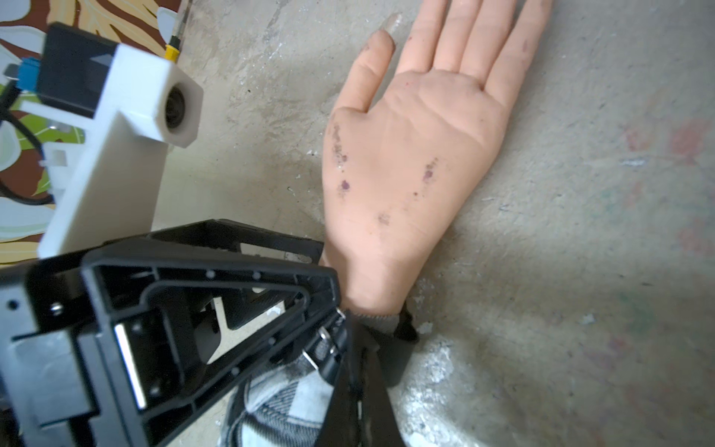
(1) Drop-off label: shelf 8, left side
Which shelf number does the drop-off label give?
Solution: The label gives shelf 8.
(2) Say how far the buckle near (323, 349) is from pixel (439, 70). I need it in mm. Number only.
Solution: 133
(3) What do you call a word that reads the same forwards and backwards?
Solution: It's called a palindrome.
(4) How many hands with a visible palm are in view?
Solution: One
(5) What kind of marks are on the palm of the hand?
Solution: small dark purplish spots
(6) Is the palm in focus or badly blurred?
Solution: reasonably in focus
(7) depth of the buckle near (323, 349)
I need it in mm. Number only.
Solution: 105
